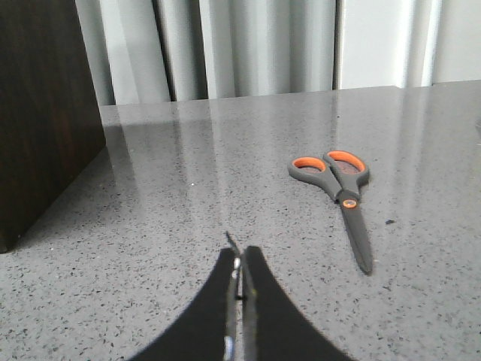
what's the side-to-side gap from the fingers to the scissors at x=343, y=197
Use a full sentence.
Compared with the fingertips, the scissors at x=343, y=197 sits off to the side by 3.5 inches to the right.

